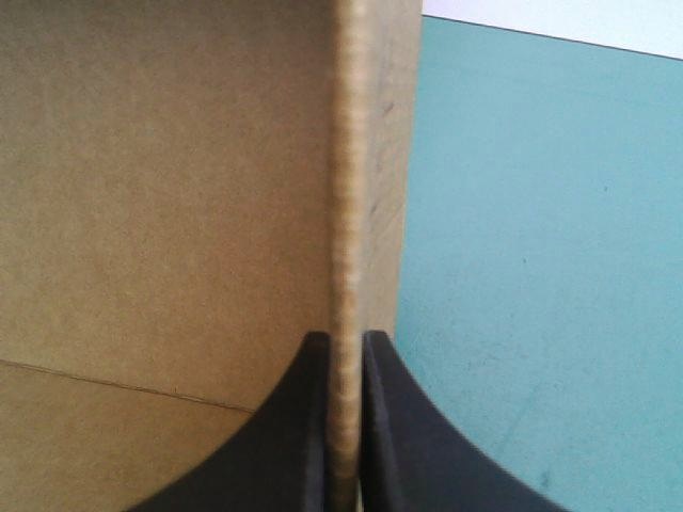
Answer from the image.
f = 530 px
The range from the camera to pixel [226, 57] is 7 inches.
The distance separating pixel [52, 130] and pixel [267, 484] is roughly 6 inches.
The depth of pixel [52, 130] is 7 inches.
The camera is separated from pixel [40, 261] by 7 inches.
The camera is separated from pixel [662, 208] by 15 inches.
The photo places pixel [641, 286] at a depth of 15 inches.
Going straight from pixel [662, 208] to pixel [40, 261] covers 16 inches.
